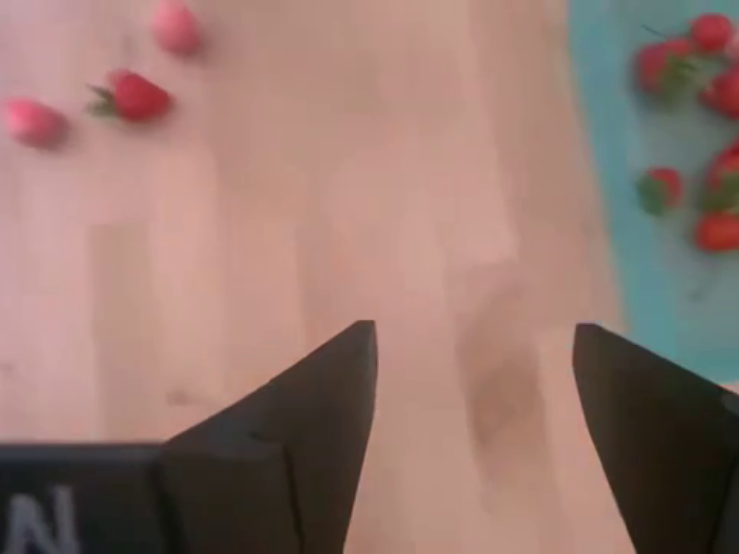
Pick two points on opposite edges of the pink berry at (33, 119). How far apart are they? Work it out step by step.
Real span ≈ 2.8 cm
Edges: (24, 141), (41, 103)
Apparent span = √((41 - 24)² + (141 - 103)²) = 42 px
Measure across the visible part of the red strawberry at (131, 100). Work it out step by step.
Real span ≈ 3.2 cm
Edges: (128, 120), (137, 73)
Apparent span = √((137 - 128)² + (120 - 73)²) = 48 px
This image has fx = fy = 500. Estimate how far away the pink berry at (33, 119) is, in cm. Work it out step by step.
Depth = focal length · real span / apparent span = 500 · 2.8 / 42 = 33.3 cm
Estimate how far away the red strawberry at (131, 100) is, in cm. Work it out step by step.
Depth = focal length · real span / apparent span = 500 · 3.2 / 48 = 33.3 cm
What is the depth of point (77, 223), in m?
0.337
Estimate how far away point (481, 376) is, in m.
0.307
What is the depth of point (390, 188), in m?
0.328
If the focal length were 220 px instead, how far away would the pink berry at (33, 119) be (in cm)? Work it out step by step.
Depth = focal length · real span / apparent span = 220 · 2.8 / 42 = 14.7 cm
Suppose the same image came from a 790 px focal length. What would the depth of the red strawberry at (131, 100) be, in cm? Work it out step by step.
Depth = focal length · real span / apparent span = 790 · 3.2 / 48 = 52.7 cm
